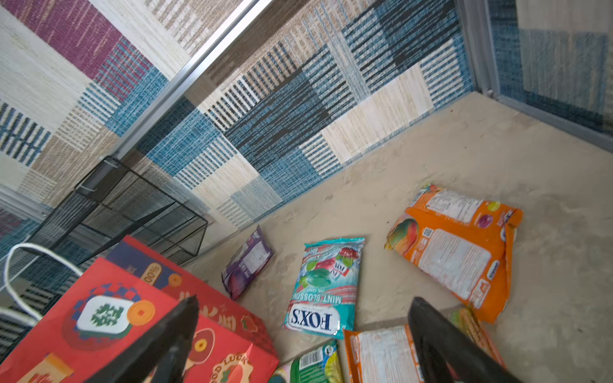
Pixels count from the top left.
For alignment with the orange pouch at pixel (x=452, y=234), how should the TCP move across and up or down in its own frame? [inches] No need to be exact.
right by 8 inches, down by 3 inches
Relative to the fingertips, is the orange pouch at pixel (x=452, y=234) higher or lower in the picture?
higher
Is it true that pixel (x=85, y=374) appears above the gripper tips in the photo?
no
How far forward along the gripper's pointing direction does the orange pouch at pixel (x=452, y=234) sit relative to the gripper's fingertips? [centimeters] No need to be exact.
16 centimeters
